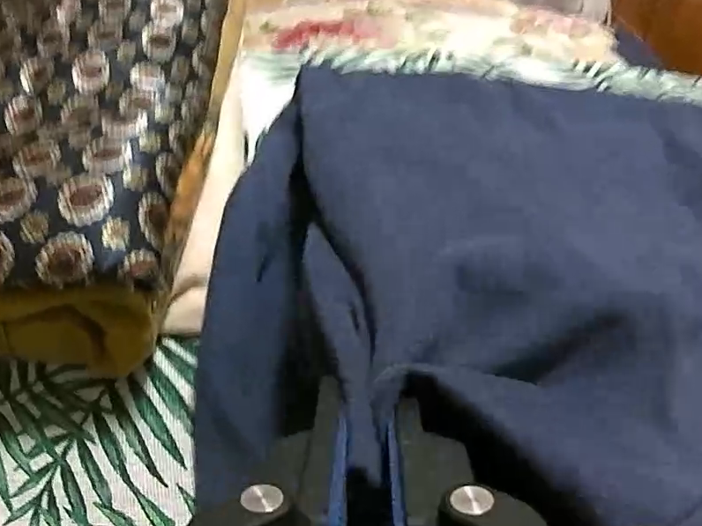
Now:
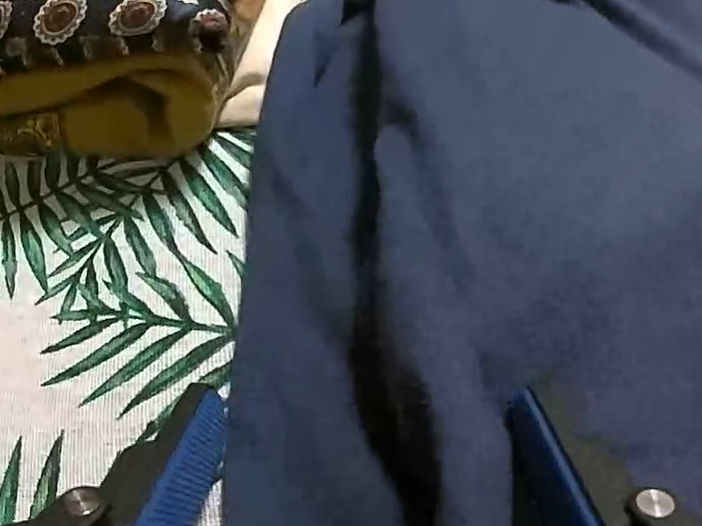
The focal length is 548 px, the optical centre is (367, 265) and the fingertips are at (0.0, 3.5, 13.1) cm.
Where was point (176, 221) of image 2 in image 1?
[127, 448]
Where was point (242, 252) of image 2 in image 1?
[192, 486]
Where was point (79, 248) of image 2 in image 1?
[38, 468]
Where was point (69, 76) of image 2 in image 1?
[7, 301]
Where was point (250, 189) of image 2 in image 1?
[195, 417]
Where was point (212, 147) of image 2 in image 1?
[157, 360]
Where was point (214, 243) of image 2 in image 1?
[165, 475]
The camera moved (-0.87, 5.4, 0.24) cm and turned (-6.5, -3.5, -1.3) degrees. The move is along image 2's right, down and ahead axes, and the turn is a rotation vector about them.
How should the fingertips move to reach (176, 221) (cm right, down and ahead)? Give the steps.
In image 1: (127, 448)
Lens distortion: too large to triangulate
Estimated depth ≈ 16.8 cm
Right of the camera ≈ -6.1 cm
Down from the camera ≈ -1.4 cm
From the fingertips = (right, down, depth) - fingertips = (-6.1, -1.4, 16.8) - (0.0, 3.5, 13.1) = (-6.1, -4.9, 3.7) cm
If I closed now, would that point be between the fingertips? no
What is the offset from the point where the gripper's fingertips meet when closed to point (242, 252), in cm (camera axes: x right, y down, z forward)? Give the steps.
In image 1: (192, 486)
Lens distortion: too large to triangulate
Estimated depth ≈ 16.2 cm
Right of the camera = (x - centre x) · depth / focal length = (242 - 367) · 16.2 / 548 = -3.7 cm
Down from the camera = (y - centre y) · depth / focal length = (252 - 265) · 16.2 / 548 = -0.4 cm
From the fingertips = (right, down, depth) - fingertips = (-3.7, -0.4, 16.2) - (0.0, 3.5, 13.1) = (-3.7, -3.9, 3.1) cm
If I closed now, would that point be between the fingertips? no
